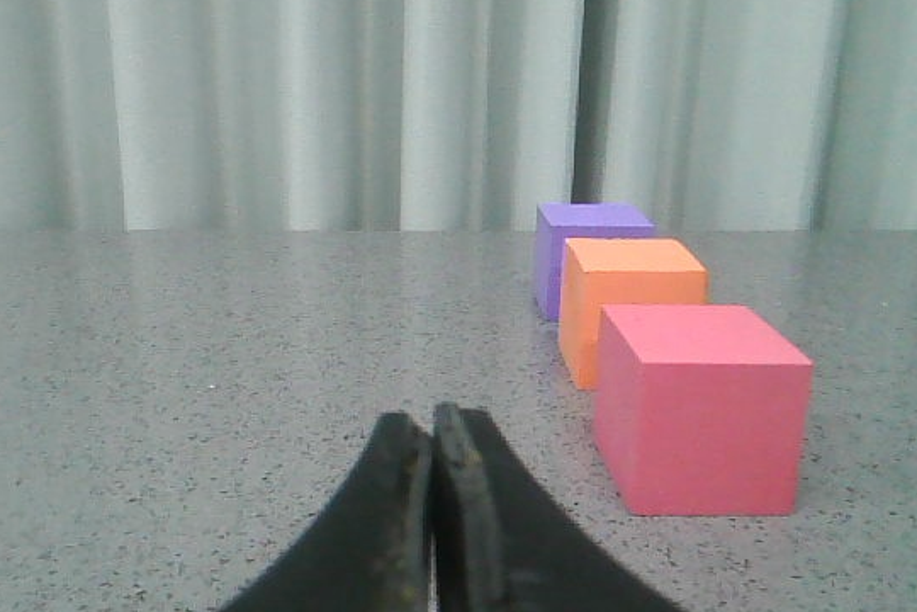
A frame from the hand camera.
If you slide a sheet of paper up over the printed photo from its bottom edge, which of the orange cube at pixel <607, 271> or the pinkish-red cube at pixel <702, 400> gets hidden first? -> the pinkish-red cube
Explaining to a person looking back at the camera: is the purple cube at pixel <561, 221> on their left or right relative to the pinkish-red cube at pixel <702, 400>? -> right
After the wrist spins the camera half a turn around its viewing axis, where would the purple cube at pixel <561, 221> be relative to the pinkish-red cube at pixel <702, 400>: right or left? -> right
Suppose the orange cube at pixel <607, 271> gets flicked horizontally so it leaves the picture as soon as possible. Does it go right or left? -> right
